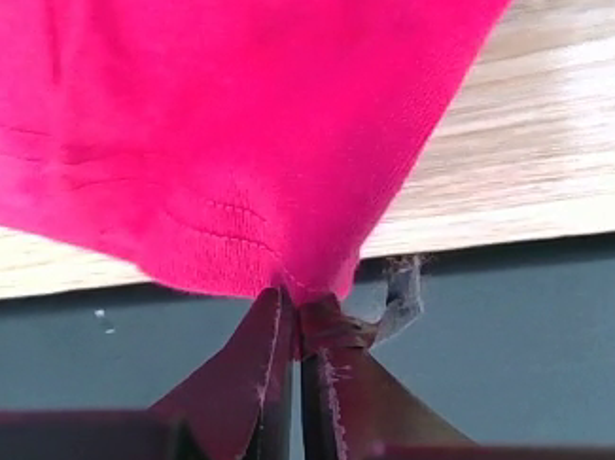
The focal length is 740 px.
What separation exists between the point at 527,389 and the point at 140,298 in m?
0.103

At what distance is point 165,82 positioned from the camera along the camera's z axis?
15.6 cm

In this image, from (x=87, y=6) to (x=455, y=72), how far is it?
73 millimetres

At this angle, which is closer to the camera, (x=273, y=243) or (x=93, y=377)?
(x=273, y=243)

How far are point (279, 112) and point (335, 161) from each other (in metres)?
0.015

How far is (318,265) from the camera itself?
0.165m

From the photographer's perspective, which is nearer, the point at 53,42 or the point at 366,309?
the point at 53,42

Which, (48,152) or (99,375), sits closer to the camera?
(48,152)

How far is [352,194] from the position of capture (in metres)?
0.157

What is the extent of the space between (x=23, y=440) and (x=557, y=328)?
154 mm

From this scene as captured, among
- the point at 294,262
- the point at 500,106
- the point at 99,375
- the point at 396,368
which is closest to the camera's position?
the point at 500,106

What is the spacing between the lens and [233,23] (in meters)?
0.145

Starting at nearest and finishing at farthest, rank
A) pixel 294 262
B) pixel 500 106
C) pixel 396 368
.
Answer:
pixel 500 106 → pixel 294 262 → pixel 396 368

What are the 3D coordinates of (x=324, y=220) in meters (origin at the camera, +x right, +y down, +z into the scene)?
(0.004, -0.002, 0.160)

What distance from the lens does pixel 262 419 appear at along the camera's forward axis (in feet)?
0.294

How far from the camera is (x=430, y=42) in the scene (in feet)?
0.451

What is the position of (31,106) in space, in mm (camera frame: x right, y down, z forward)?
(-62, -28, 166)

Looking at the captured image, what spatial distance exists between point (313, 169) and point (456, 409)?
8.0 cm

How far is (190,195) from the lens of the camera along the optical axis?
0.170m

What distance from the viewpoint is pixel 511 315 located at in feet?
0.563

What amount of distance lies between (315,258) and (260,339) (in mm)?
49

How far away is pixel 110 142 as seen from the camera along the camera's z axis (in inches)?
6.57

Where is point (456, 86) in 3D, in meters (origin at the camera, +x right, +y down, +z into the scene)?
(0.029, -0.028, 0.142)
